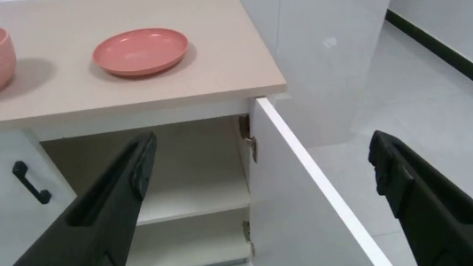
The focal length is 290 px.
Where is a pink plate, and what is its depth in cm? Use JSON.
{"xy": [141, 51], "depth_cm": 54.3}
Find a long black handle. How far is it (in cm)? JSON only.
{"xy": [42, 195], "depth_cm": 53.2}
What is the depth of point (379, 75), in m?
1.681
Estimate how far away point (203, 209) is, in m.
0.711
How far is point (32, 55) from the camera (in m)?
0.548
